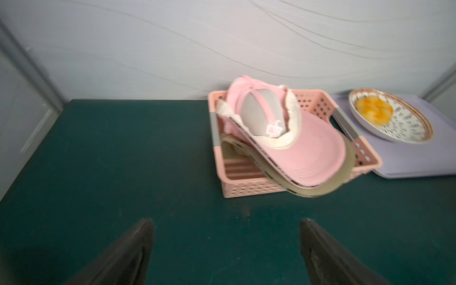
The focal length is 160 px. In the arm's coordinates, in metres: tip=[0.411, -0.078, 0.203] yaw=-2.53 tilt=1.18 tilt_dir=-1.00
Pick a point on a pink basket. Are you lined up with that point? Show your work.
Pink basket: pixel (244, 181)
Spot straight below the gripper: (214, 262)
Gap right in the image ≈ 0.041 m
Gap up in the image ≈ 0.088 m
Image right, in the arm's axes = (cos(yaw), sin(yaw)) = (cos(-2.53), sin(-2.53)) = (-0.819, -0.574)
Image up, in the arm's axes = (-sin(yaw), cos(yaw)) = (0.574, -0.819)
Move = gap right * image right + gap up * image up = 0.041 * (-0.819, -0.574) + 0.088 * (0.574, -0.819) = (0.017, -0.096) m
New position = tip + move = (0.411, -0.078) + (0.017, -0.096) = (0.428, -0.174) m
Length of the move = sqrt(0.017^2 + (-0.096)^2) = 0.097 m
Lined up (within 0.02 m)? 0.097 >= 0.02, so no
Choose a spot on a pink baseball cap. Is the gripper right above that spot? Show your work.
Pink baseball cap: pixel (300, 144)
Spot straight below the gripper: (214, 262)
Gap right in the image ≈ 0.145 m
Gap up in the image ≈ 0.155 m
Image right, in the arm's axes = (cos(yaw), sin(yaw)) = (cos(-2.53), sin(-2.53)) = (-0.819, -0.574)
Image up, in the arm's axes = (-sin(yaw), cos(yaw)) = (0.574, -0.819)
Move = gap right * image right + gap up * image up = 0.145 * (-0.819, -0.574) + 0.155 * (0.574, -0.819) = (-0.030, -0.210) m
New position = tip + move = (0.411, -0.078) + (-0.030, -0.210) = (0.381, -0.288) m
Length of the move = sqrt((-0.030)^2 + (-0.210)^2) = 0.212 m
Lined up (within 0.02 m)? 0.212 >= 0.02, so no
